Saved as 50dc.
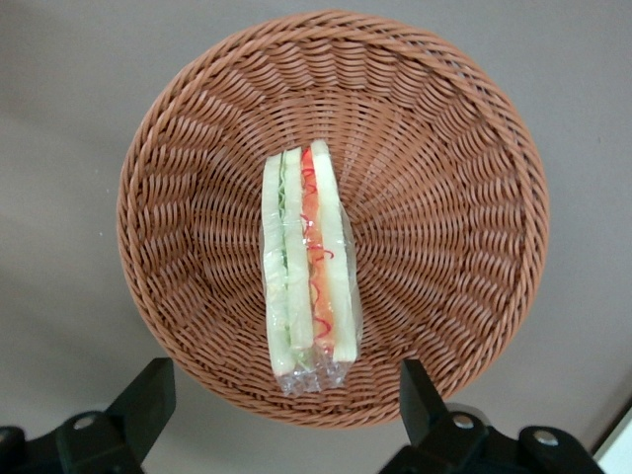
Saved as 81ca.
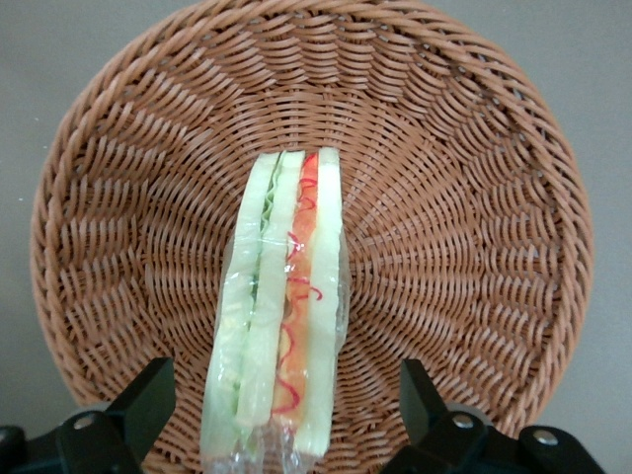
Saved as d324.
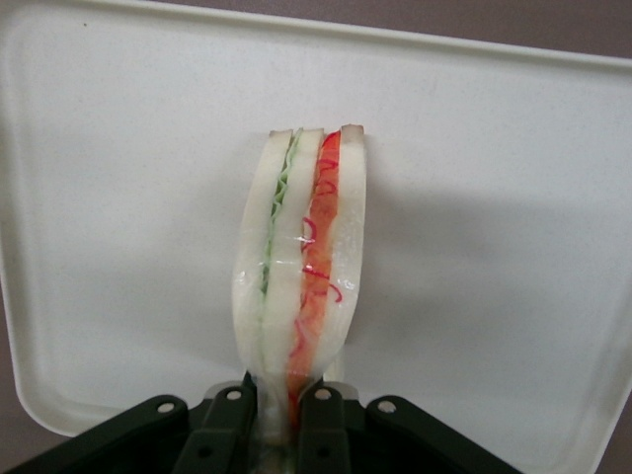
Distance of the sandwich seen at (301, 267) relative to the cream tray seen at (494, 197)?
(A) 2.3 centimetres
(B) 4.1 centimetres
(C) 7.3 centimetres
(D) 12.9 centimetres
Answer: (D)
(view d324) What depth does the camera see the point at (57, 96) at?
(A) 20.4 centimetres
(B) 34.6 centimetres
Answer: (A)
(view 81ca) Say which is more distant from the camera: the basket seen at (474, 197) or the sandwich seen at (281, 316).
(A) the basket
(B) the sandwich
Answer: (A)
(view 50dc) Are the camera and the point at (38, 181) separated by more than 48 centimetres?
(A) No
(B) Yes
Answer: (A)
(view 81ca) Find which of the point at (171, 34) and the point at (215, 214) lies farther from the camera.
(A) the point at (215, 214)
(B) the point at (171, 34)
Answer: (A)
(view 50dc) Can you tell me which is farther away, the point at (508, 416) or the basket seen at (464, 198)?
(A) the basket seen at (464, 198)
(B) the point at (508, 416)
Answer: (B)
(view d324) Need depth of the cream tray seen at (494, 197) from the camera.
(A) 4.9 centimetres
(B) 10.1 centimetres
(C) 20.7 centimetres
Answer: (C)
